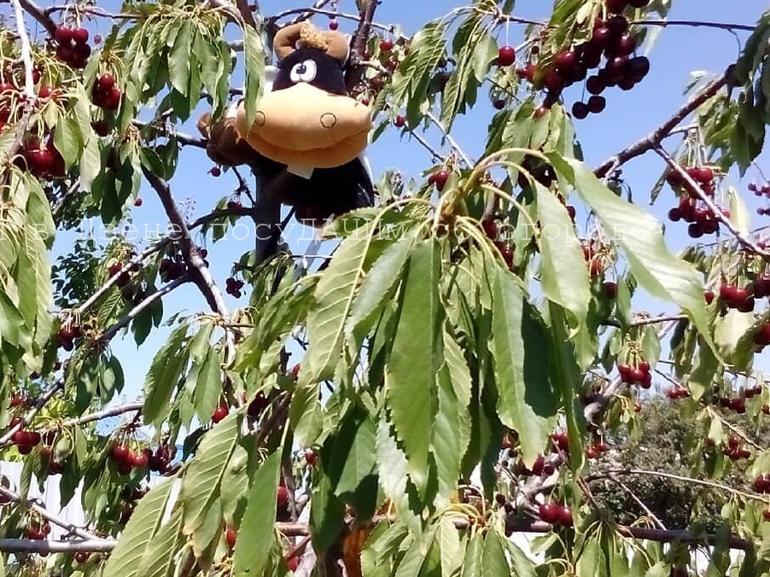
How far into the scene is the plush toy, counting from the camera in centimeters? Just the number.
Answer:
119.1
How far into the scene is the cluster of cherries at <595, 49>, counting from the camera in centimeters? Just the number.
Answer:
97.3
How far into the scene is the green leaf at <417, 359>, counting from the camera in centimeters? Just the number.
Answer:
67.0
